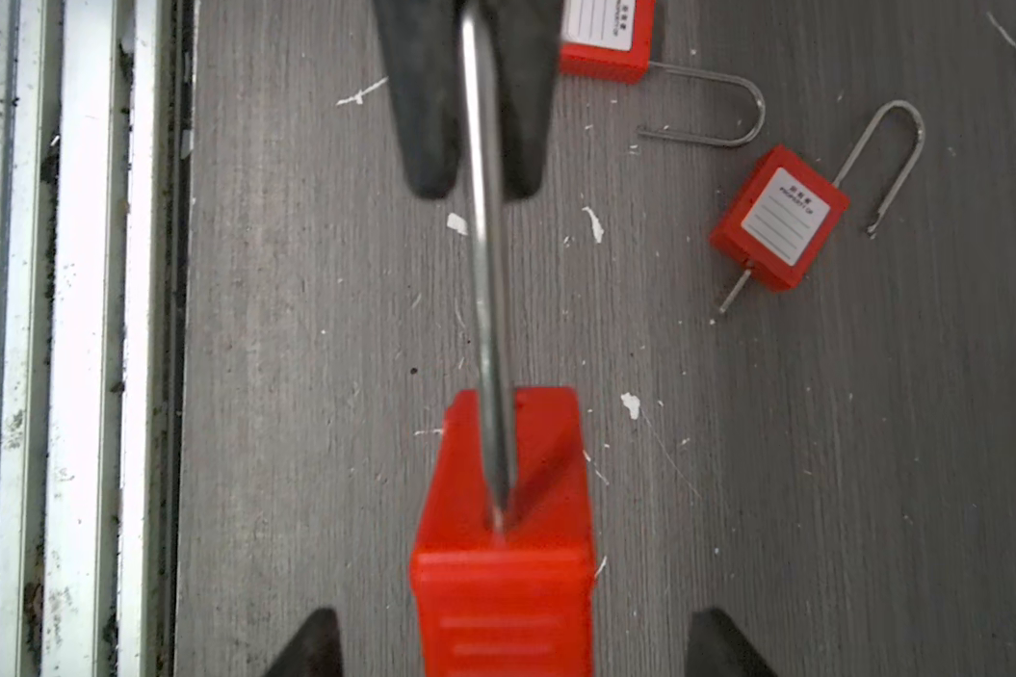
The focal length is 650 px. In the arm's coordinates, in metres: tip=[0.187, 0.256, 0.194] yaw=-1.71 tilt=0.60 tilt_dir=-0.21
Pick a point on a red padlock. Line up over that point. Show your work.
Red padlock: at (505, 649)
Going straight down, the gripper lands at: (518, 639)
Offset right in the image ≈ -0.002 m
Offset up in the image ≈ 0.009 m
Image right, in the arm's axes = (cos(yaw), sin(yaw)) = (cos(-1.71), sin(-1.71)) = (-0.139, -0.990)
Image up, in the arm's axes = (-sin(yaw), cos(yaw)) = (0.990, -0.139)
Move = offset right × image right + offset up × image up = -0.002 × (-0.139, -0.990) + 0.009 × (0.990, -0.139) = (0.009, 0.001) m
Goal = tip + move = (0.187, 0.256) + (0.009, 0.001) = (0.196, 0.257) m
Length of the move = √(0.009² + 0.001²) = 0.009 m
Already lined up (within 0.02 m)? 0.009 < 0.02, so yes
